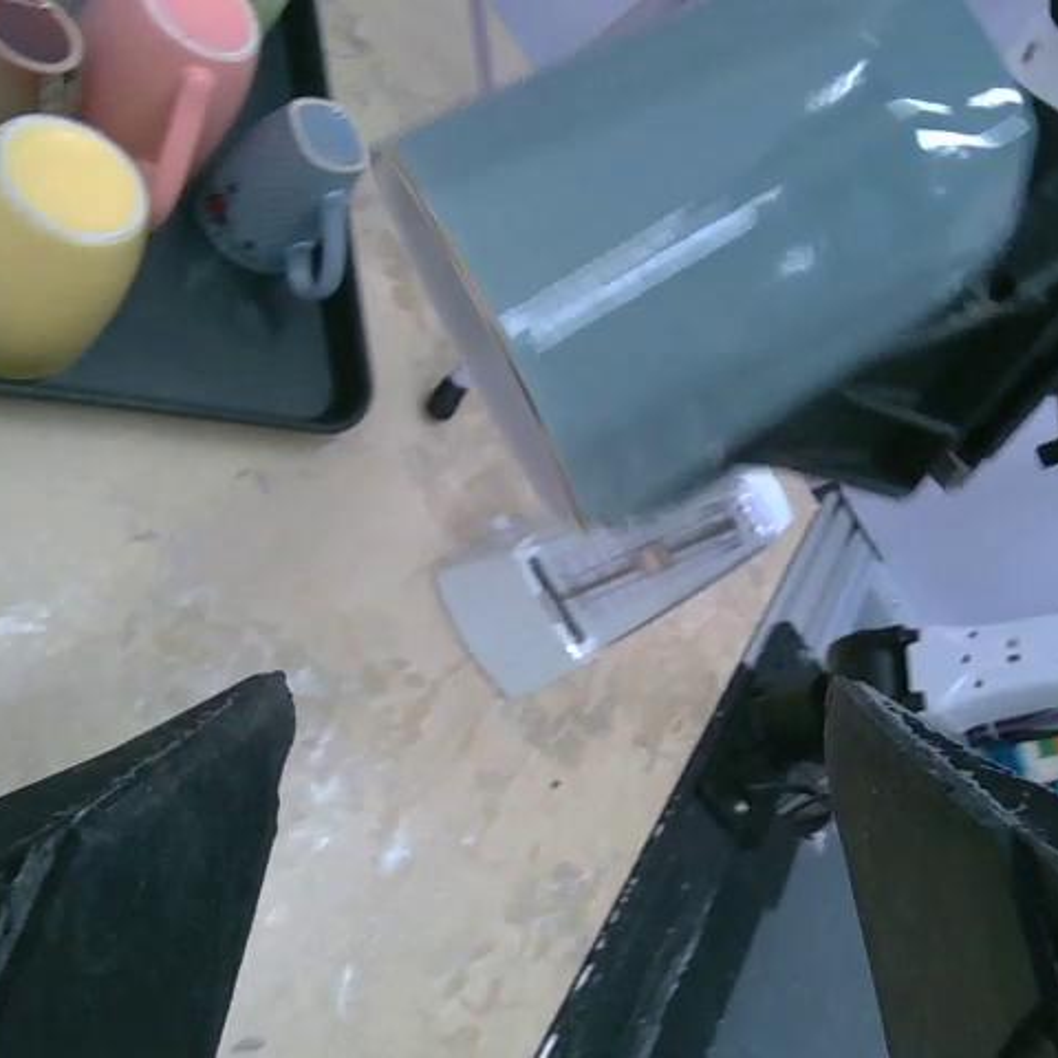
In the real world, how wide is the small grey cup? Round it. Approximately 7 cm
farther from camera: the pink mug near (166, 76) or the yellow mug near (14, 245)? The pink mug
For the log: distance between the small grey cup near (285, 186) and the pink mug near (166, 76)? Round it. Approximately 7 cm
